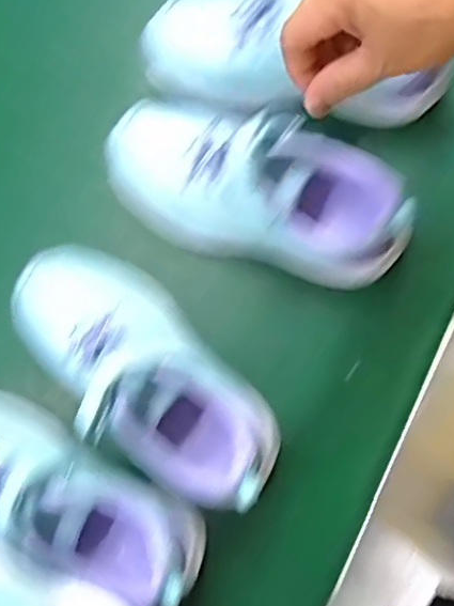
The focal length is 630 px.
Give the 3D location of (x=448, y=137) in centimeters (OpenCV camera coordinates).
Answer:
(18.7, -14.0, 52.8)

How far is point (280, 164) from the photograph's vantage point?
45.0 cm

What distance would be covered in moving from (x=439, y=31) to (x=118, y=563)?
0.387 metres

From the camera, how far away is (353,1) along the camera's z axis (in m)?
0.296

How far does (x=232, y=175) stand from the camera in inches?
17.47

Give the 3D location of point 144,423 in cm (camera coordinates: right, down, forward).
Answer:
(-5.8, 8.5, 44.1)

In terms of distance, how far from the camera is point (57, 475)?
42.7 cm

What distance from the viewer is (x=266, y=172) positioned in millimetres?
442

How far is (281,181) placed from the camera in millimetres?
449

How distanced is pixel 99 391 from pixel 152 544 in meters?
0.113

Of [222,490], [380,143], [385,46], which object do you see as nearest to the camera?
[385,46]

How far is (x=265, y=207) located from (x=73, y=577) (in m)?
0.295

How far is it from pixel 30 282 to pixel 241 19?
256 mm

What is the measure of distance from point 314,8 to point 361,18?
0.028 m

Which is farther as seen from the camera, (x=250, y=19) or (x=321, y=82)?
(x=250, y=19)

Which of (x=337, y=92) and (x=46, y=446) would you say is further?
(x=46, y=446)

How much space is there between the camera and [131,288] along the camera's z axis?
0.506 meters

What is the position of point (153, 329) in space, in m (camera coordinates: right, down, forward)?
(-0.058, 0.021, 0.493)

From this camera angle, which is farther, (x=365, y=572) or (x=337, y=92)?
(x=365, y=572)

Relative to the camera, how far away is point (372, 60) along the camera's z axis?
0.316 m

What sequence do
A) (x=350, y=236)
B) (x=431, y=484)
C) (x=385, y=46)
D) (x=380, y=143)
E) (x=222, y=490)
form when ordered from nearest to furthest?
(x=385, y=46) < (x=222, y=490) < (x=350, y=236) < (x=380, y=143) < (x=431, y=484)

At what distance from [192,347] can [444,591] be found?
24.4cm

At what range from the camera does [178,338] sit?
0.491m
